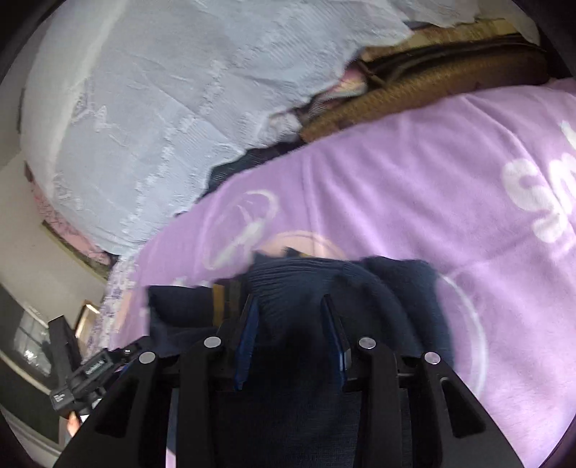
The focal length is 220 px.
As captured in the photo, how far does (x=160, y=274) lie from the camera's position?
437 mm

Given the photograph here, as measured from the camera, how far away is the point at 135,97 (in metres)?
0.364

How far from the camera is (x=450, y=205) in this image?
0.140 meters

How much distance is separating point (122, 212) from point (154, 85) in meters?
0.513

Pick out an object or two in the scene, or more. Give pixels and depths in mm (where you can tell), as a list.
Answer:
- sweater (396, 288): 134 mm
- yellow-striped collar (218, 299)

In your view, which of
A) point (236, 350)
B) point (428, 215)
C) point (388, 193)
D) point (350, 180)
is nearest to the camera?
point (236, 350)

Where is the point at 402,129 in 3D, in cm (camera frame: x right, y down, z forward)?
(12.3, -12.7, 20.1)

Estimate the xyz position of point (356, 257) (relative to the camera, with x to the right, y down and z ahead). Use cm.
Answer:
(5.6, 1.2, 18.5)

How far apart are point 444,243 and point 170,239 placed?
1.840ft

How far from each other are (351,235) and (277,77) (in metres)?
0.336

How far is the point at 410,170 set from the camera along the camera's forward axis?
0.574 ft

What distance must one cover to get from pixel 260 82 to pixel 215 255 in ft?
1.089

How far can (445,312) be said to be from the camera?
0.116 m

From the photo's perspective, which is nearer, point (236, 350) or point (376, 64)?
point (236, 350)

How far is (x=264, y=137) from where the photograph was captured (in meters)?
0.448

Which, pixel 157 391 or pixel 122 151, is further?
pixel 122 151

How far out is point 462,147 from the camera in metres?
0.141

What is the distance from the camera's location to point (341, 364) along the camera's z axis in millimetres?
68
